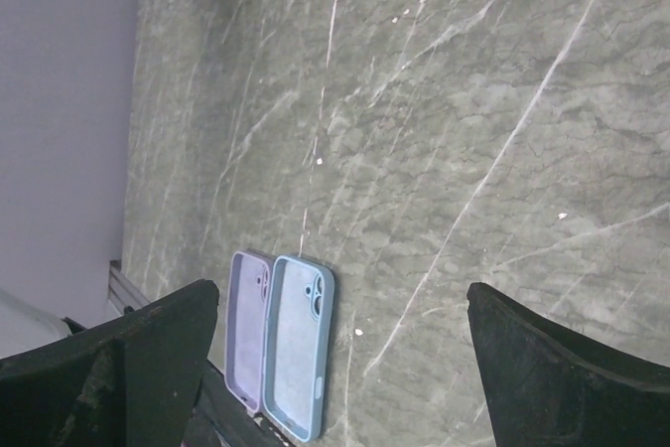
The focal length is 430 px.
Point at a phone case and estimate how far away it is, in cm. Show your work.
Pixel: (304, 280)
Endpoints: (288, 431), (304, 261)
Apparent size = √((304 - 288)² + (431 - 261)²) = 171 px
True size ≈ 15.3 cm
Distance from the camera = focal length · true size / apparent size = 430 · 15.3 / 171 = 38.5 cm
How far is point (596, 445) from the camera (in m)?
0.068
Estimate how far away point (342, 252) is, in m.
0.341
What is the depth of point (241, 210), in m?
0.452
